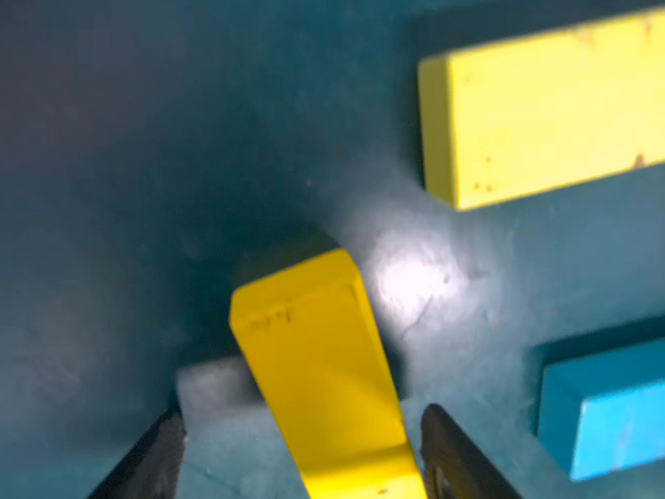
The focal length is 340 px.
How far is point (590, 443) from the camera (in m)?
0.098
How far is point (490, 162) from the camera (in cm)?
7.0
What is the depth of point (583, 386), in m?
0.097
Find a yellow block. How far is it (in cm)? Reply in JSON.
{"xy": [559, 108], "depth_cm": 6.9}
